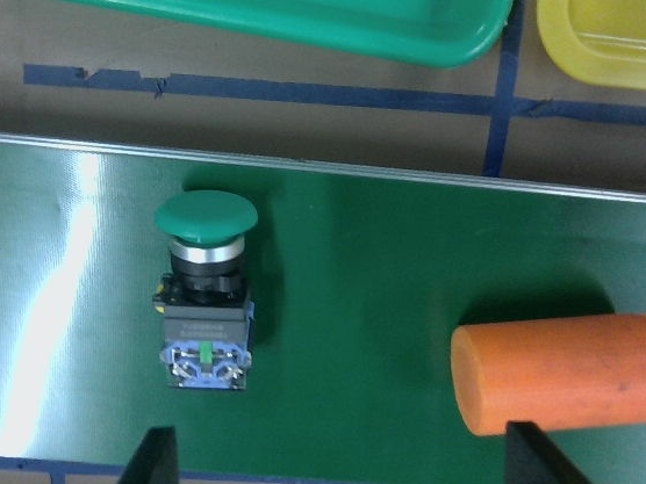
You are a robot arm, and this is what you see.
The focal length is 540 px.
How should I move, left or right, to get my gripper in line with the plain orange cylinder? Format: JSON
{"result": "right"}
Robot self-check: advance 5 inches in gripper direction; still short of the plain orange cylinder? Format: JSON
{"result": false}
